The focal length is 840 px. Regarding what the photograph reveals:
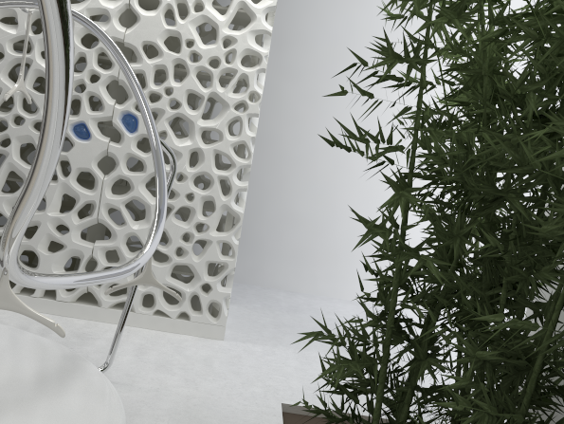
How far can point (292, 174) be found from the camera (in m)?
8.13

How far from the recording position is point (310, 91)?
8.05 metres

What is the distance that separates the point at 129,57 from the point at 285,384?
2.96 meters

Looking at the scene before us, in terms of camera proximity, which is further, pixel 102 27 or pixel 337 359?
pixel 102 27

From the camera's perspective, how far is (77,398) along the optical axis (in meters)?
3.90

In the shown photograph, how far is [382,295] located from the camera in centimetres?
339

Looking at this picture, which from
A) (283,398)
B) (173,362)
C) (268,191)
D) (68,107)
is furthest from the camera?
(268,191)

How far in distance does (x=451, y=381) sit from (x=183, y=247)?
6.80ft

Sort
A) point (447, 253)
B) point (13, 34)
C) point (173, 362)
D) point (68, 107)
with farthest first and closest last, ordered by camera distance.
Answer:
point (13, 34)
point (173, 362)
point (447, 253)
point (68, 107)

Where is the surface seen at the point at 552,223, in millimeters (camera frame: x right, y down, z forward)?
(729, 30, 2284)

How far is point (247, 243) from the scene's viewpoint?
818cm

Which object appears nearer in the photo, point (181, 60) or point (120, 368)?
point (120, 368)

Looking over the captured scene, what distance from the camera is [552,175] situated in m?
2.60

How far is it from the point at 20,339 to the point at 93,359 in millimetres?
514

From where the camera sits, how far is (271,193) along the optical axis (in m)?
8.14

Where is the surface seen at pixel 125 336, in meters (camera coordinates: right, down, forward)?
(-1.05, 0.83, 5.66)

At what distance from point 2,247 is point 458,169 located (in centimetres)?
163

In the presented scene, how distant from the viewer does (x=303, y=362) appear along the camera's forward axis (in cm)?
572

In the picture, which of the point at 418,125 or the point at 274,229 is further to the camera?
the point at 274,229

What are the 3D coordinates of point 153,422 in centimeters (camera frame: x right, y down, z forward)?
(-64, 104, 418)

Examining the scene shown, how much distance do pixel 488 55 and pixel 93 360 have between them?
2978 mm

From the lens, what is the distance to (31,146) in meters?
6.91

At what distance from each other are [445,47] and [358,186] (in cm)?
453
